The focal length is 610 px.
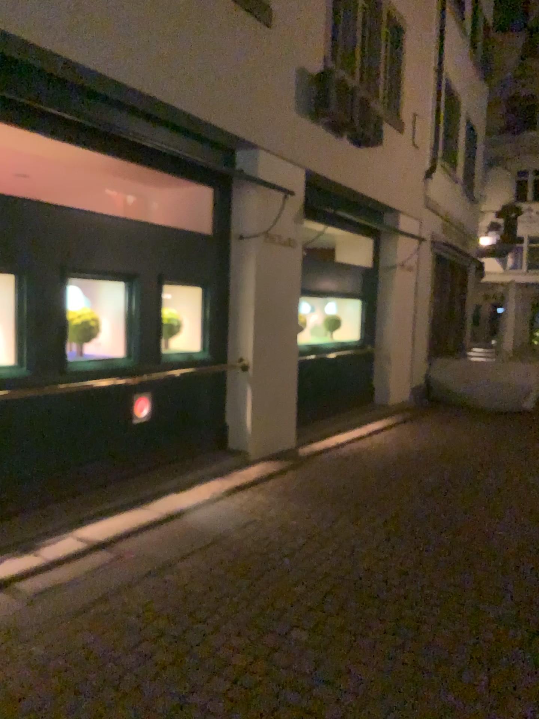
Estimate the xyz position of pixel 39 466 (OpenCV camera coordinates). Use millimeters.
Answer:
(-1622, 811, 4297)

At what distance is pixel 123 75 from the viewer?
14.0 feet

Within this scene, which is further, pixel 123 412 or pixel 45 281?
pixel 123 412

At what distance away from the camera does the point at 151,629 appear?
2949 mm

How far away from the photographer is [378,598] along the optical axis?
11.2 feet

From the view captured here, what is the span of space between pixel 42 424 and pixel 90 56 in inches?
99.0

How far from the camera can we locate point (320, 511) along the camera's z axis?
15.6 feet

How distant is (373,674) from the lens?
270 cm

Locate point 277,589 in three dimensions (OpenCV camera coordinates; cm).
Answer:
(5, 135, 344)

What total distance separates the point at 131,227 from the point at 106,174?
1.47 feet

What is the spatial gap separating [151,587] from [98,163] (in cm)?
312

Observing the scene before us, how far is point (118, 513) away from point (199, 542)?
2.29 ft

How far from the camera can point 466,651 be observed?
9.53ft

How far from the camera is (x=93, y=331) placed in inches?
183

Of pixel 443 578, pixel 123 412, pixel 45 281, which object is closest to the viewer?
pixel 443 578

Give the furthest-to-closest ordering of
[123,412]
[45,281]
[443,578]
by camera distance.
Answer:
[123,412] → [45,281] → [443,578]

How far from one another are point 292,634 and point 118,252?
3110mm

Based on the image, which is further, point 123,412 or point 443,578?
point 123,412

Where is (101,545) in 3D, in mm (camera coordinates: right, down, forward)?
(-1047, 1209, 3797)

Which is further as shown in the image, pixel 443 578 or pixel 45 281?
pixel 45 281

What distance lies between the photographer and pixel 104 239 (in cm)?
466

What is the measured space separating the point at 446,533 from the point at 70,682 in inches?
113

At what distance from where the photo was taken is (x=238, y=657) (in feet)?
9.12
